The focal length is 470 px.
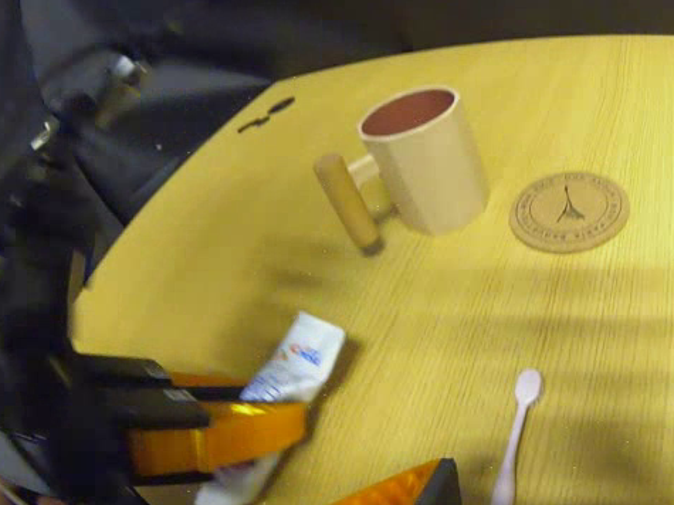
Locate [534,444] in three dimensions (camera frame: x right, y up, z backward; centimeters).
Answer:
(9.1, -11.2, -19.7)

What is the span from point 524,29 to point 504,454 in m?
0.610

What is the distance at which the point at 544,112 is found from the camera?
1.343 ft

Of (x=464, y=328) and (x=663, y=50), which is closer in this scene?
(x=464, y=328)

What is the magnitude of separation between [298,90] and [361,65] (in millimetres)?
116

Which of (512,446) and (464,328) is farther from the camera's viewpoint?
(464,328)

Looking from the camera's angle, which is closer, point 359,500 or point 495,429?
point 359,500

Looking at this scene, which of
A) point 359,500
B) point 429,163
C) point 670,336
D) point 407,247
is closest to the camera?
point 359,500

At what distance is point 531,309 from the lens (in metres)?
0.255

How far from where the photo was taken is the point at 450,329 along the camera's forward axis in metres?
0.278

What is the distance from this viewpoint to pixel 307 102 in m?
0.690

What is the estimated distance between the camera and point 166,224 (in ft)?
2.133

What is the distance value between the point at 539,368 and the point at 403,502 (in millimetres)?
145

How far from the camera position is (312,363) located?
10.67 inches

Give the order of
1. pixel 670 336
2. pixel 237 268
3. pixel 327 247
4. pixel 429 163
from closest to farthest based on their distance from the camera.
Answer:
pixel 670 336
pixel 429 163
pixel 327 247
pixel 237 268

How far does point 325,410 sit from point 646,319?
21.0 cm

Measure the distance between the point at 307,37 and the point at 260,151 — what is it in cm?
26.0

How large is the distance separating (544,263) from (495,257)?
0.036 metres

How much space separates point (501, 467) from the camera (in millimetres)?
196

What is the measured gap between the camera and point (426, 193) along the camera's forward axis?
321 millimetres

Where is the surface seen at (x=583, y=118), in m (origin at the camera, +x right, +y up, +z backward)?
(0.223, 0.152, -0.373)

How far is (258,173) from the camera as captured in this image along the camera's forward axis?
578 mm

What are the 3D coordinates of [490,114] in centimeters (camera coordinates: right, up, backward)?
(15.2, 17.0, -45.0)
